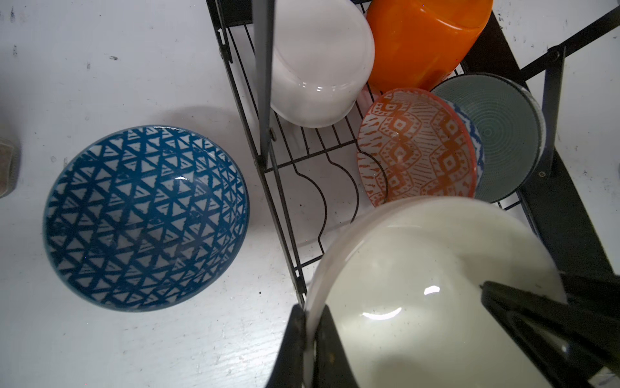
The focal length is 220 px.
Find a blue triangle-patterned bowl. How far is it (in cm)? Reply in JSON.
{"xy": [144, 218], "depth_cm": 18.2}
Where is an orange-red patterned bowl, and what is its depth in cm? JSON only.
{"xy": [416, 144], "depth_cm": 19.6}
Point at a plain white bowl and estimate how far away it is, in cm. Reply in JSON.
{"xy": [419, 285], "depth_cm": 12.7}
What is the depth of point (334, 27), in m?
0.185
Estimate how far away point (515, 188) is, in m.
0.177
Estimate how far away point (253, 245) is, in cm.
22.0
